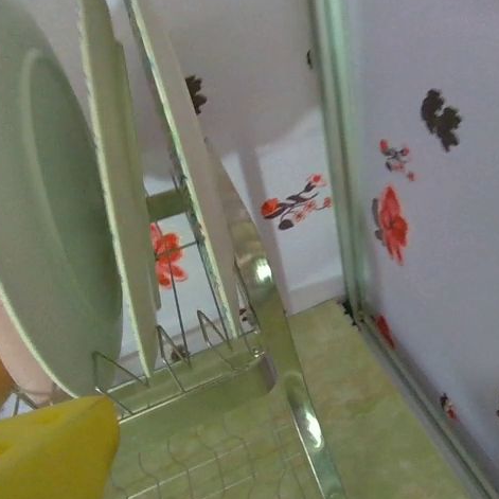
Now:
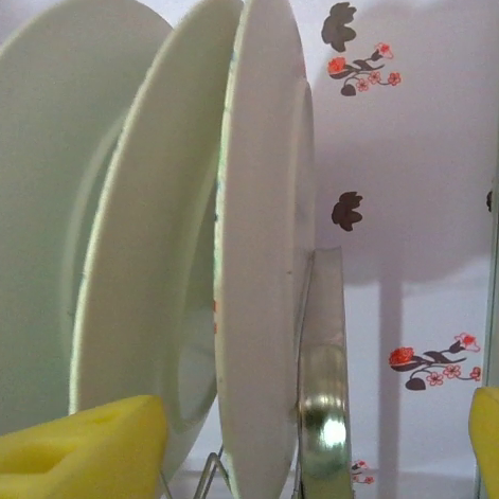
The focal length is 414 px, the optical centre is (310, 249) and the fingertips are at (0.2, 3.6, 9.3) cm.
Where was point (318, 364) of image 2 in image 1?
[238, 236]
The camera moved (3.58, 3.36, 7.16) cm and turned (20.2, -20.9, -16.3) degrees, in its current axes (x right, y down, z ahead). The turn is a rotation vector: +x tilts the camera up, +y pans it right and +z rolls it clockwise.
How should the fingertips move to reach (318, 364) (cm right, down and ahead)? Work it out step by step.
In image 1: (238, 236)
Lens distortion: small
With the camera's turn undone = (238, 236) rotated by (-20.2, 20.9, 16.3) degrees = (375, 388)
Shift in x = 375 − 318 = 57 px
Pixels from centre = 375 − 310 = 65 px
Depth = (focal length × move right − pixels from centre × move ahead) / shift = (414 × 3.58 − 65 × 7.16) / 57 = (1482.12 − 465.4) / 57 = 1016.72 / 57 = 17.8 cm
Right of the camera = (x − centre x) × depth / focal length = (318 − 310) × 17.8 / 414 = 0.3 cm
Down from the camera = (y − centre y) × depth / focal length = (364 − 249) × 17.8 / 414 = 4.9 cm
Offset = (right, down, depth) − fingertips = (0.3, 4.9, 17.8) − (0.2, 3.6, 9.3) = (0.1, 1.3, 8.5) cm
Would the fingertips close on that exact spot? no
